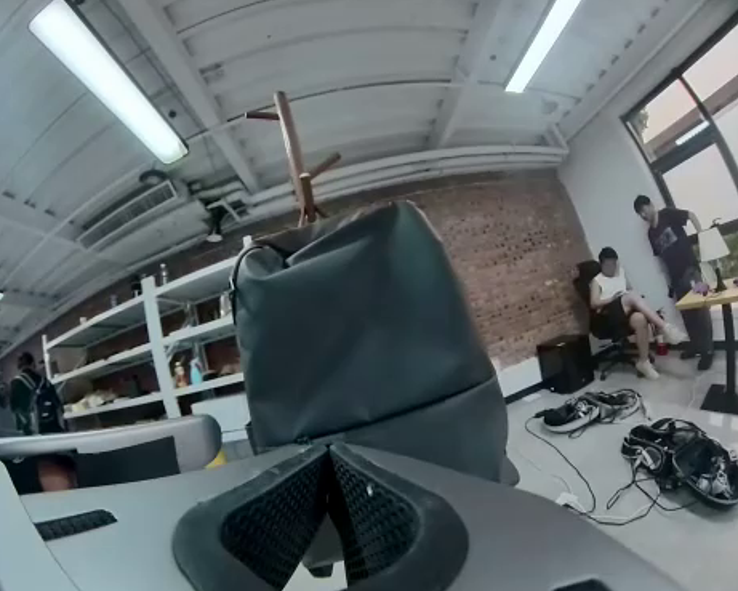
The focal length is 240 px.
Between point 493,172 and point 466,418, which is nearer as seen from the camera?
point 466,418

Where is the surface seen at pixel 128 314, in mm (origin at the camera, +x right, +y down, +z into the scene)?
(-2172, 105, 1563)

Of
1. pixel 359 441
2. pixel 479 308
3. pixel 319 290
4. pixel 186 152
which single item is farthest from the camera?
pixel 479 308

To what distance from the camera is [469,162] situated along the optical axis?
92.31 inches

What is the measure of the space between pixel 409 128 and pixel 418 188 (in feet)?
1.940

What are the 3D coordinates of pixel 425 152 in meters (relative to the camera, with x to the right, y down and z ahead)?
(0.530, -1.290, 2.096)

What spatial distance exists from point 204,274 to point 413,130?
2.302m

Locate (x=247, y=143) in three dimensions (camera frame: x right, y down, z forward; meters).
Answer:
(-0.944, -1.293, 1.705)

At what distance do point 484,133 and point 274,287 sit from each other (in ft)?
10.354

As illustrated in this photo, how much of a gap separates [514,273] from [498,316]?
1.663 ft

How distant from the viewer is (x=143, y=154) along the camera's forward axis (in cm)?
125.1

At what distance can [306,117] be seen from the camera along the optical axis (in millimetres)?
1707

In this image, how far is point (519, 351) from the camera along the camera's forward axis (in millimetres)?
2303

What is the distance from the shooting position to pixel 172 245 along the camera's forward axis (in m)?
2.003

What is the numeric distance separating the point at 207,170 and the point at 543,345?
11.660ft

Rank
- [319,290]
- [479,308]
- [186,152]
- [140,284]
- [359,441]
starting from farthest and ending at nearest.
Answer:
[479,308]
[140,284]
[186,152]
[319,290]
[359,441]

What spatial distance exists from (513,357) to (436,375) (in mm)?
2552

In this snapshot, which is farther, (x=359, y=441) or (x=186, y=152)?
(x=186, y=152)

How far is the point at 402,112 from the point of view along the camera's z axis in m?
1.950

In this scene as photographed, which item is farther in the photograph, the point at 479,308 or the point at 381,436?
the point at 479,308

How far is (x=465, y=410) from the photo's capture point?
211 millimetres

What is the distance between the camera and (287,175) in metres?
2.277

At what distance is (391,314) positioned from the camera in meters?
0.240
